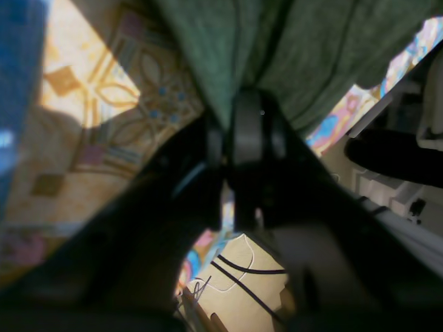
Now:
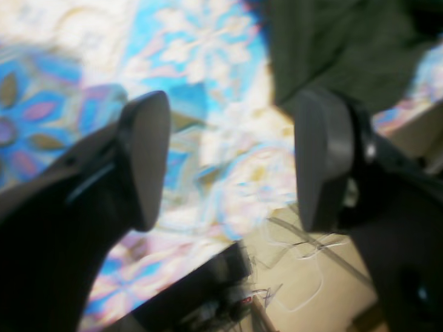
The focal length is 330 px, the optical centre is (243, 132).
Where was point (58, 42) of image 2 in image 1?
out of view
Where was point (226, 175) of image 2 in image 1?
out of view
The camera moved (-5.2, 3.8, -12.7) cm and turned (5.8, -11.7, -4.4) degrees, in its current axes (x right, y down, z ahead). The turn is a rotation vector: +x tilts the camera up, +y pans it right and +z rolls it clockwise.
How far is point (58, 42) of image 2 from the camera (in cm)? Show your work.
Same point in image 1: out of view, so can't triangulate
Depth ≈ 16.8 cm
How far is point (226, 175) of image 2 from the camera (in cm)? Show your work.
Same point in image 1: out of view, so can't triangulate
Depth ≈ 24.0 cm
